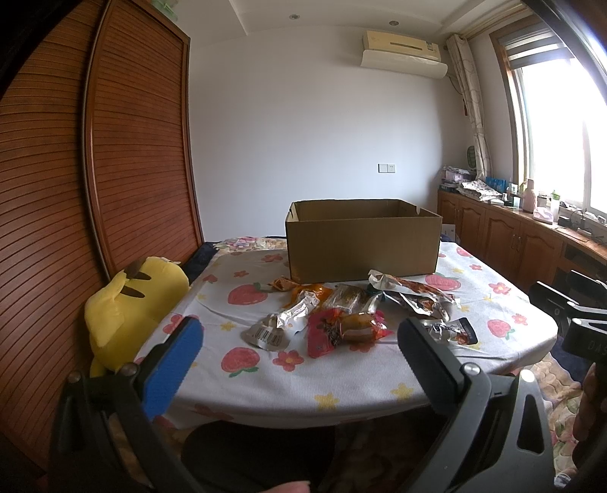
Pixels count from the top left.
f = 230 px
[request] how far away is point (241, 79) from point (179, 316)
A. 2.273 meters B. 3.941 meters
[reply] A. 2.273 meters
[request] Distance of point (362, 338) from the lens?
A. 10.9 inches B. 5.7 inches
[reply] A. 10.9 inches
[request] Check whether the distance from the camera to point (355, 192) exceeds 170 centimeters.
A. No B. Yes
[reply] B. Yes
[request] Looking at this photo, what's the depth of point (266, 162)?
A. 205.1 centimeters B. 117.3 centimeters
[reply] A. 205.1 centimeters
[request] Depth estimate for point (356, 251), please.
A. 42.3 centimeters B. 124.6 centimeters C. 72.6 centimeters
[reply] A. 42.3 centimeters
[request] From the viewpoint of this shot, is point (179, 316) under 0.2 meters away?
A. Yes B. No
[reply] B. No
